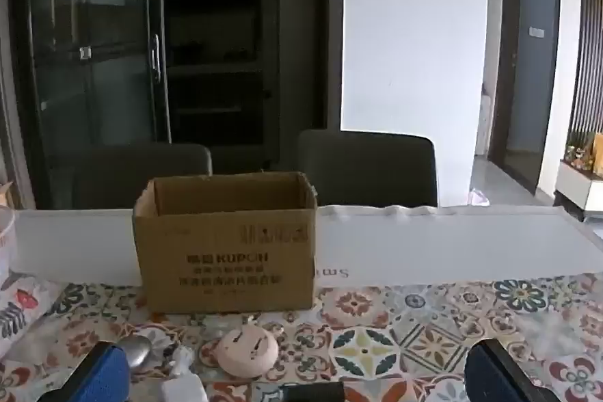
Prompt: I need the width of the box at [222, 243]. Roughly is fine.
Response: Around 9 inches

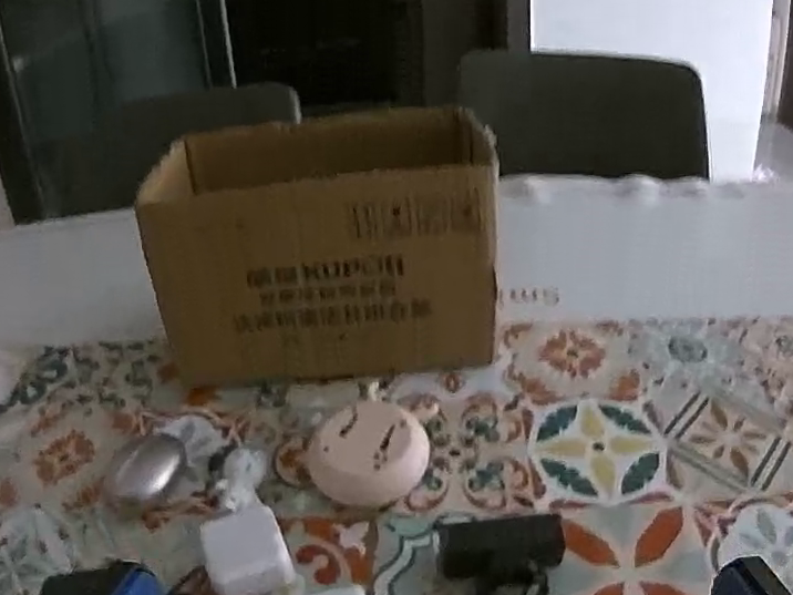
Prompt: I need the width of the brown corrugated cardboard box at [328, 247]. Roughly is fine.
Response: Around 9 inches

